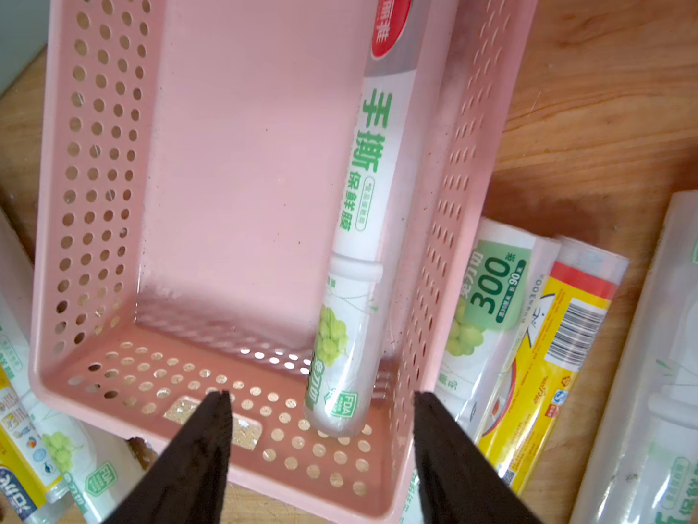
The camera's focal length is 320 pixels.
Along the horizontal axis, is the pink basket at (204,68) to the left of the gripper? yes
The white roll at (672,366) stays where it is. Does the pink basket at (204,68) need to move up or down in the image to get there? down
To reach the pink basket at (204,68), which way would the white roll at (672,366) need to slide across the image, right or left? left
